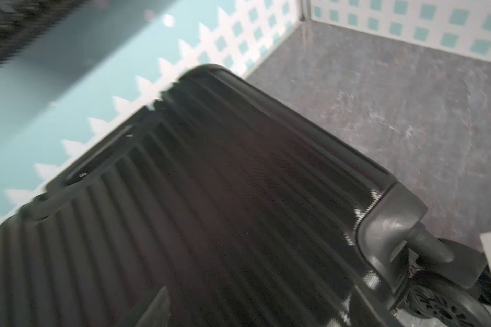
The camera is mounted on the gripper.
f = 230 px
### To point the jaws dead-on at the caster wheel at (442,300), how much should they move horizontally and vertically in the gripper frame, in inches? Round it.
right 5 in; down 3 in

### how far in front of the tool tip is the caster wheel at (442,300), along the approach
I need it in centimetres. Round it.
approximately 5 cm

